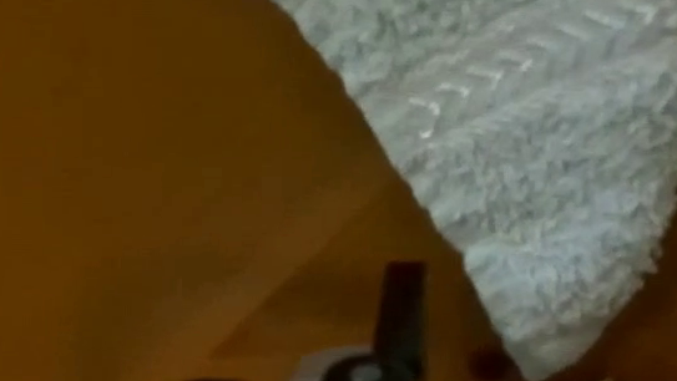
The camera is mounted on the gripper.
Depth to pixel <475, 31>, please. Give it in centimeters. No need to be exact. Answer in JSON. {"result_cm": 14}
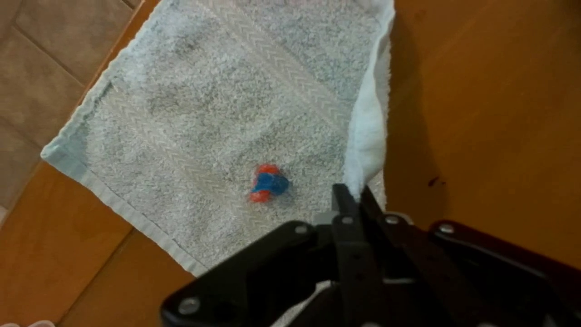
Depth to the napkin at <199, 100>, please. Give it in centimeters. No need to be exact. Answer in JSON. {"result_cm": 22}
